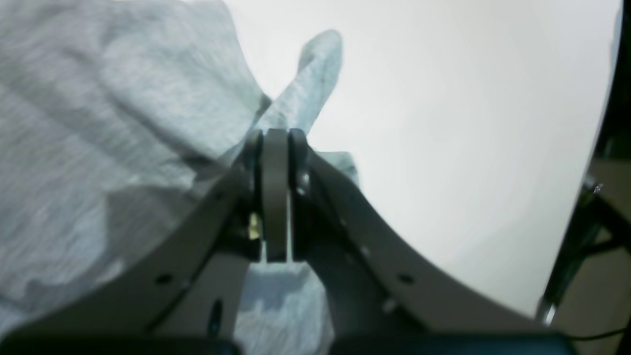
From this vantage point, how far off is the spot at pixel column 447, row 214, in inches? 11.8 inches.
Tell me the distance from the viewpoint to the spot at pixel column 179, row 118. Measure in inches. 7.4 inches.
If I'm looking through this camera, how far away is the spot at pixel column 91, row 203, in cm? 18.3 centimeters.
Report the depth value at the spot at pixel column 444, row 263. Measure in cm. 30.4 centimeters.
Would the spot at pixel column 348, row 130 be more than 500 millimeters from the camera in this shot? No.
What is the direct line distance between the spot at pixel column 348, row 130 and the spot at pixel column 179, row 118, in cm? 12.6 centimeters.
